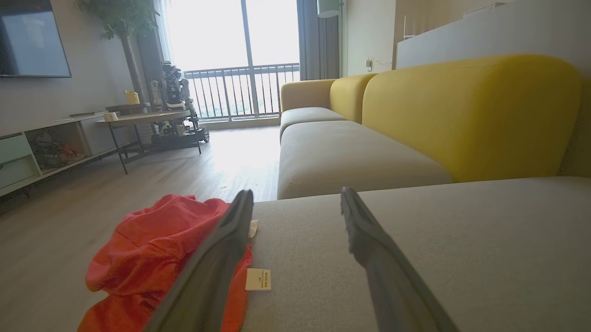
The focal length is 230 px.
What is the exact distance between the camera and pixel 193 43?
369.0 centimetres

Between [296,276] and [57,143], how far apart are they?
2628 mm

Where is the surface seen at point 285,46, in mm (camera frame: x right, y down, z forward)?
(-180, -2172, 3762)

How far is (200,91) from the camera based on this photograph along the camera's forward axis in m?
3.920

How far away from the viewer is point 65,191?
1.726 meters

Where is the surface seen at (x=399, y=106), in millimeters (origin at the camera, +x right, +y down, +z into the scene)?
(524, -354, 1138)

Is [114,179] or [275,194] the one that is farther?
[114,179]

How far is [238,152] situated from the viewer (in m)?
2.467

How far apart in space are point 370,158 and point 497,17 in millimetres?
832

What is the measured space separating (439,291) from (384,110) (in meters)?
1.230

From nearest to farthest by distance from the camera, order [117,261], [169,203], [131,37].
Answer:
[117,261] < [169,203] < [131,37]

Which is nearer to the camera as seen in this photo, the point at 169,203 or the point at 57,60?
the point at 169,203

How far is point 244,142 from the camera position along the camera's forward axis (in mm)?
2932

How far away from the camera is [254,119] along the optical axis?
3965 millimetres

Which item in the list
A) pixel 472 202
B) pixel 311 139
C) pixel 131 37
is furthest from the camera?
pixel 131 37

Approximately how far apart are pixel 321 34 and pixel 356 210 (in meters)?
4.123

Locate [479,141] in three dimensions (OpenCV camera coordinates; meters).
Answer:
(0.570, -0.107, 0.683)

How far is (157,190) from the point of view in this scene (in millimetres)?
1625

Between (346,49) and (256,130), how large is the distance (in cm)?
176.9

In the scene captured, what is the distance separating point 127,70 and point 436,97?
12.488 ft

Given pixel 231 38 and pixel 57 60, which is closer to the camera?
pixel 57 60

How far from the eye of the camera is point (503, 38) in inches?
34.11

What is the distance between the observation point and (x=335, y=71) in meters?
3.704
